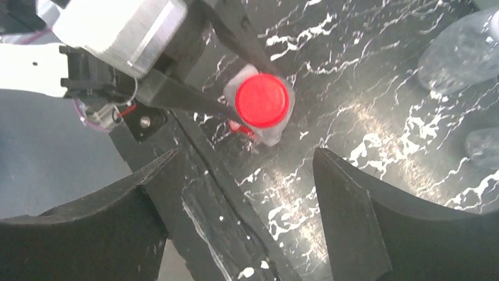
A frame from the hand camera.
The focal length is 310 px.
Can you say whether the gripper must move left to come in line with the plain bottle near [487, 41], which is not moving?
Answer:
no
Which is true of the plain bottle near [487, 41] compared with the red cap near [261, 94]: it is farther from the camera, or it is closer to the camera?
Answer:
farther
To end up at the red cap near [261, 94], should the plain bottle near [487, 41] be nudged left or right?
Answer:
left
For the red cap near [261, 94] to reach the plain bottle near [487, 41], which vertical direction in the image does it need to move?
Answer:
up
